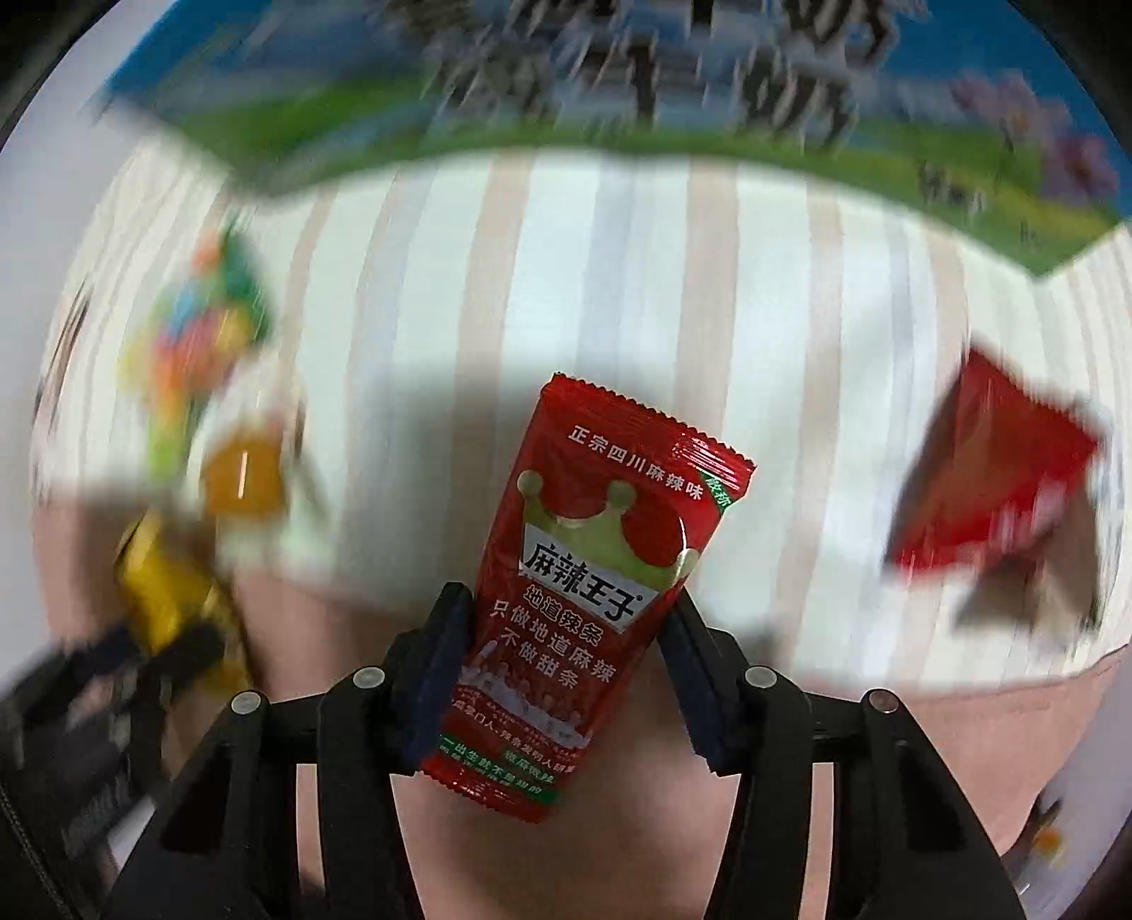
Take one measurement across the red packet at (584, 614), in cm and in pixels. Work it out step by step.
Real size ≈ 4.3 cm
Edge pixels: (480, 568), (648, 643)
Size in pixels = √((648 - 480)² + (643 - 568)²) = 184 px
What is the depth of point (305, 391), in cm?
12.8
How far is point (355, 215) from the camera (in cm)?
12.4
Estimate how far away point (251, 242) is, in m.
0.131
